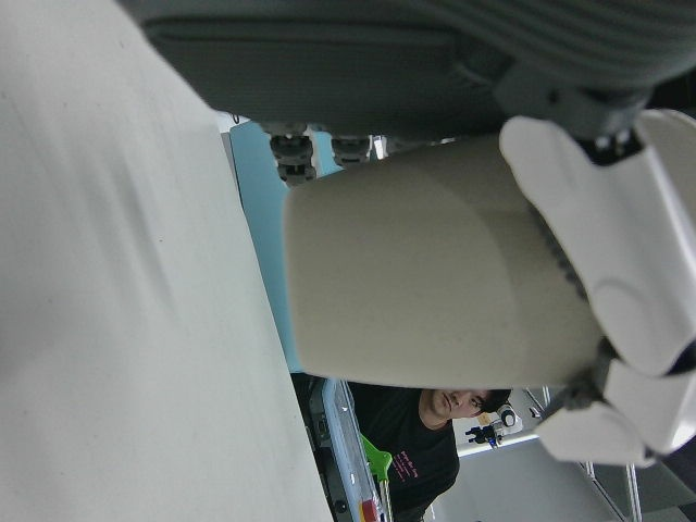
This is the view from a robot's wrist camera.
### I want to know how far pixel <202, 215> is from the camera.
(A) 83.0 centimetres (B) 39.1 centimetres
(B) 39.1 centimetres

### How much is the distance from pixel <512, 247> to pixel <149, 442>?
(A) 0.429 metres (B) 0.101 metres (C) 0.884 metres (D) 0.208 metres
(D) 0.208 metres

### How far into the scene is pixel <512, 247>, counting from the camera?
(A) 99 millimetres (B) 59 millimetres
(A) 99 millimetres

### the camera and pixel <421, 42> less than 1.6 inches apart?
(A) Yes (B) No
(B) No

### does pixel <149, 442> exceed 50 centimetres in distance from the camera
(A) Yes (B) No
(B) No

